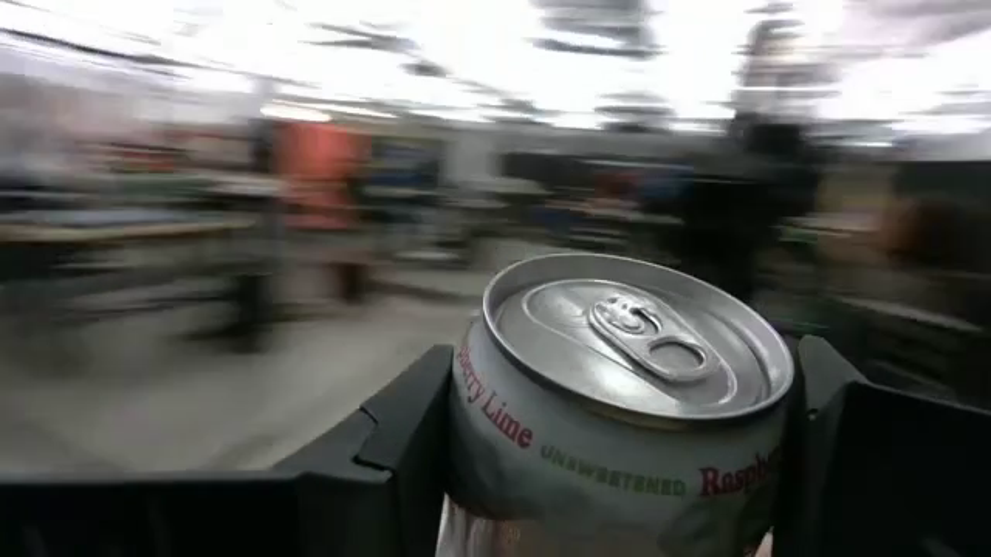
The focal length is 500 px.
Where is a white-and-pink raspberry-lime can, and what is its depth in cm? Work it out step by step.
Pixel: (621, 404)
Edges: (449, 399), (782, 429)
Size in the image = √((782 − 449)² + (429 − 399)²) = 334 px
Real size ≈ 5.7 cm
Depth = focal length × real size ÷ size in the image = 500 × 5.7 ÷ 334 = 8.5 cm
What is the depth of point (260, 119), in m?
4.466
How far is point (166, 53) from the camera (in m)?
4.050
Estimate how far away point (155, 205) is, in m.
3.368
